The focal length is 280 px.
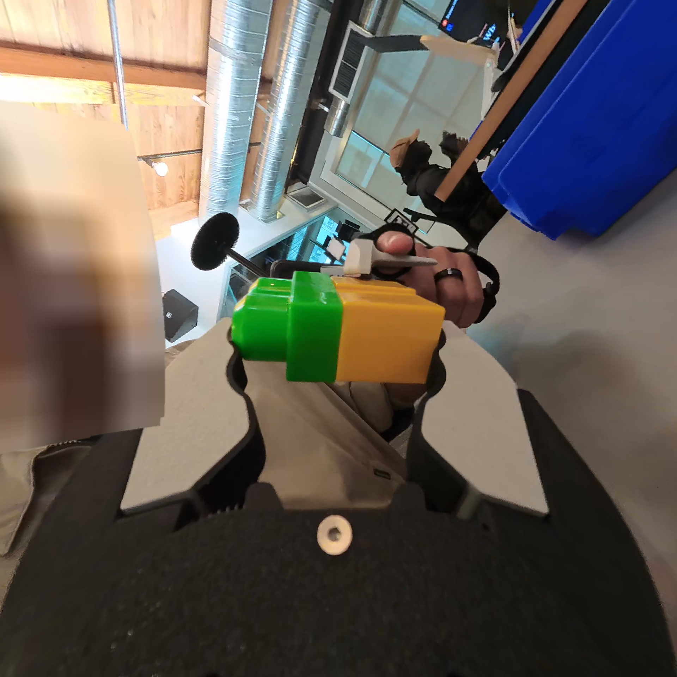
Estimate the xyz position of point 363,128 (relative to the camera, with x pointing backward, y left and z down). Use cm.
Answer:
(-464.1, -41.2, -342.5)

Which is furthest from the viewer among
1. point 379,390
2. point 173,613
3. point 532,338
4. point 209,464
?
point 379,390

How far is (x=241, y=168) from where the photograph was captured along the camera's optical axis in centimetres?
300.8

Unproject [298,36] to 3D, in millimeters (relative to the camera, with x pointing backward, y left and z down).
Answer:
(-2576, 366, -2736)

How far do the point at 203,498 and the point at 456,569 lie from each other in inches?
1.98

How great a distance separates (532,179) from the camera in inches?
9.24

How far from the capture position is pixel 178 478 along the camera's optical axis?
62 mm

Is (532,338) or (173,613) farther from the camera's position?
(532,338)

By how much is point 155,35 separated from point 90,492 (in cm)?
353.5

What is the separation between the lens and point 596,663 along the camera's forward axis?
0.121ft

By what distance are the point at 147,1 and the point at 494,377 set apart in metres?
3.485

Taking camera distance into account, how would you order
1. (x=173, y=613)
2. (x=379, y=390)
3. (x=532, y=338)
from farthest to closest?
(x=379, y=390)
(x=532, y=338)
(x=173, y=613)

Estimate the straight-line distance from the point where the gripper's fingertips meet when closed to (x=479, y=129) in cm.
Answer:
66.4

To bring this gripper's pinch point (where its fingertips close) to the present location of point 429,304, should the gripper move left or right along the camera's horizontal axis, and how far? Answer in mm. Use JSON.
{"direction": "right", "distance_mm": 35}

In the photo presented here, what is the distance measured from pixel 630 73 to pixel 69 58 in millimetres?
3116

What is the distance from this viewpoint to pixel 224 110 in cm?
245.9

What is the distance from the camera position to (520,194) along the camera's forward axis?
242mm

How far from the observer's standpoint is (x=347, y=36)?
133.04 inches

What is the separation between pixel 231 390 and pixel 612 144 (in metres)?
0.314

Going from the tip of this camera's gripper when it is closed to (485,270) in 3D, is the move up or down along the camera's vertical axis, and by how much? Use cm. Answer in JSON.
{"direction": "up", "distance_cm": 5.0}

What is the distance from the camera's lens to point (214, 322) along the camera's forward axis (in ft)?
12.555

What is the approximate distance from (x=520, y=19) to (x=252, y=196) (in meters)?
3.063

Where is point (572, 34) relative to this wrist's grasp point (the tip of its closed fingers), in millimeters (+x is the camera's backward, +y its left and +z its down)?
(-337, -396, -506)

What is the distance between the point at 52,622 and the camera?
0.140 ft

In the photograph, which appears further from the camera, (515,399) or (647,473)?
(647,473)

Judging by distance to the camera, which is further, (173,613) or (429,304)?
(429,304)

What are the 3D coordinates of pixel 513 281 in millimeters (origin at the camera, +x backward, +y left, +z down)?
(-353, -217, -71)
